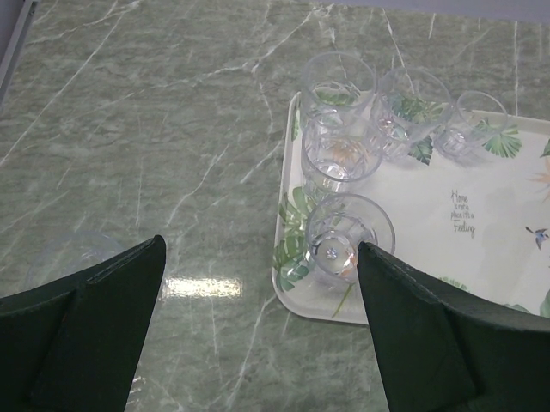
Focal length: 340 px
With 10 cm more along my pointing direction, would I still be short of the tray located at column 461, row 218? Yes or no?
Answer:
yes
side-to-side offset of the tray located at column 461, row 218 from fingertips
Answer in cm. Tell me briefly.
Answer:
That's 24.0 cm right.
